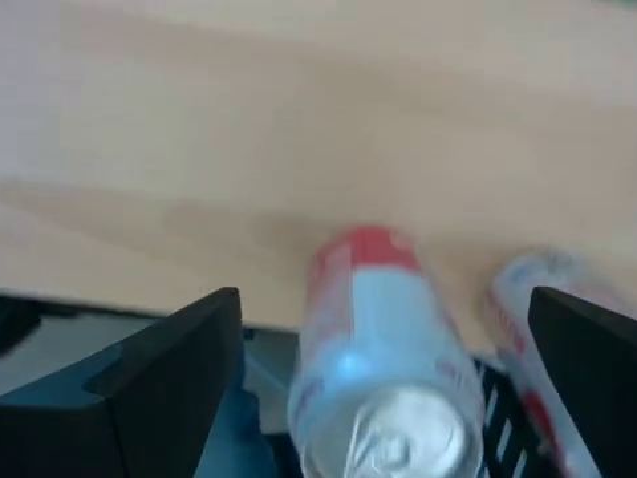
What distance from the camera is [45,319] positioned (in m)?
0.319

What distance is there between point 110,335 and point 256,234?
159mm

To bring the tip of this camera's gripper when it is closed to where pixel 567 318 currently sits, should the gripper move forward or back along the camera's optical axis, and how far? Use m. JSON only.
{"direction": "back", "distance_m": 0.020}

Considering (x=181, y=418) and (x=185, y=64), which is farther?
(x=185, y=64)

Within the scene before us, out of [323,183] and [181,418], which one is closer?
[181,418]

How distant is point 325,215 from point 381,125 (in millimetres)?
55

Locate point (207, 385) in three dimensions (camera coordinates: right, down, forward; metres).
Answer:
(-0.022, 0.030, 0.089)

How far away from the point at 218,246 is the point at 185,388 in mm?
167

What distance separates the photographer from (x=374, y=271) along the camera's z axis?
17.4 centimetres

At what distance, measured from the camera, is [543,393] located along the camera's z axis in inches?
6.40

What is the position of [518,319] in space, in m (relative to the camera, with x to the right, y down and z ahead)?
(0.093, 0.038, 0.194)

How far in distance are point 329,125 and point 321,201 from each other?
1.54 inches

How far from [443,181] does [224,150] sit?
113 mm

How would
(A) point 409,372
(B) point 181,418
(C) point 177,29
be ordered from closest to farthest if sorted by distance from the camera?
(B) point 181,418 < (A) point 409,372 < (C) point 177,29

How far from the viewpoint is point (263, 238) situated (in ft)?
0.784

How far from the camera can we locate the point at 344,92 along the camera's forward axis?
0.208m

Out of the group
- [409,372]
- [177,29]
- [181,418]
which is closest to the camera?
[181,418]

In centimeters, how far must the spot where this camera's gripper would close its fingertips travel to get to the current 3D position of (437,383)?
3.4

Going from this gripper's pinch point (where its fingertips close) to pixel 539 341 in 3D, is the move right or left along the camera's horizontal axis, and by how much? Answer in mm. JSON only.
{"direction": "right", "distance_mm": 33}

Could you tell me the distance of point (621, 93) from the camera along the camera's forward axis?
0.661ft

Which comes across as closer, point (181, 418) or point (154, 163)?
point (181, 418)

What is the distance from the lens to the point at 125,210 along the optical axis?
23.8cm

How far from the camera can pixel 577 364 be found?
0.084 m

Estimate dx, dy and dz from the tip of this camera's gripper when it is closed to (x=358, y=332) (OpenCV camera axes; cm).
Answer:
(-0.7, 1.1, 3.1)

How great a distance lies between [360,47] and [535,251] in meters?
0.144

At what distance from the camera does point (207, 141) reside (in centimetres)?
22.2

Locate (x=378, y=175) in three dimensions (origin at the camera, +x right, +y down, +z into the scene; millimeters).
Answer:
(32, -33, 222)
